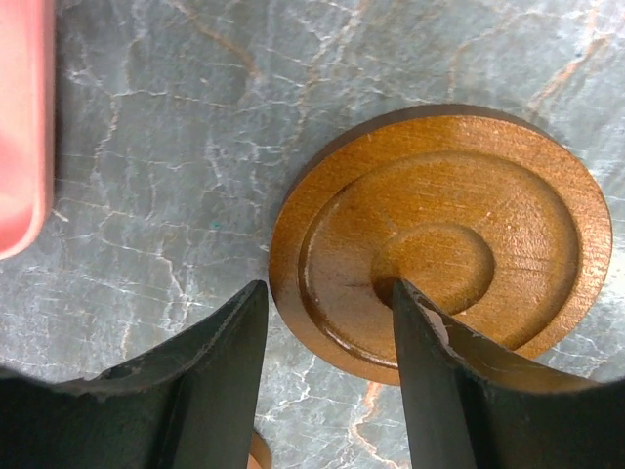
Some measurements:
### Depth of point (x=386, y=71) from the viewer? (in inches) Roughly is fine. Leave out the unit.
4

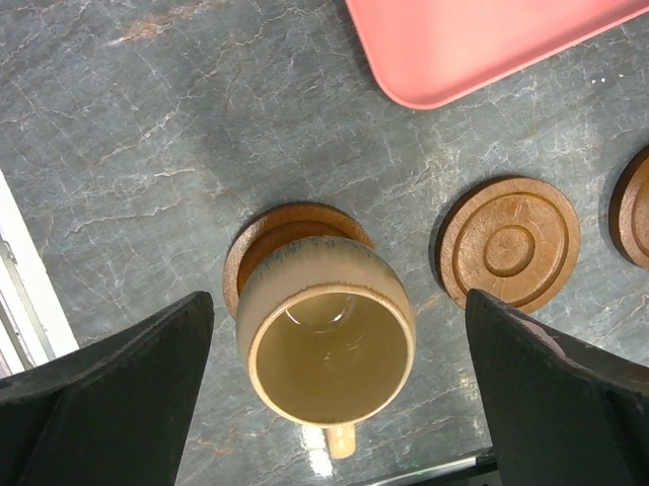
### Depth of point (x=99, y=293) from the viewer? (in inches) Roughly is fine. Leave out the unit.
12

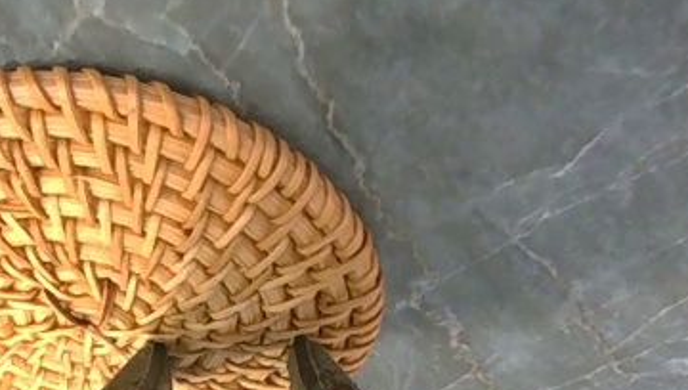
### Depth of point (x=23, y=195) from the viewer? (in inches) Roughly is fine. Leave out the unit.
5

